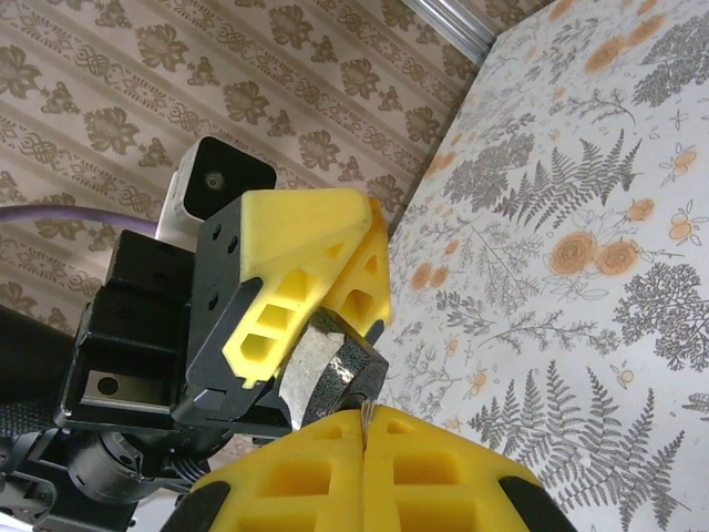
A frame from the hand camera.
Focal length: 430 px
**Say which is nearer to the lens: the key located at (365, 410) or the surface at (584, 143).**
key located at (365, 410)

**Guess how far the padlock located at (332, 360) is from the lens. Use centimetres. Just the number.**
11.6

**Between the surface at (586, 241) and the key located at (365, 410), what's the distance (centimetres)? Just the number.**
31.8

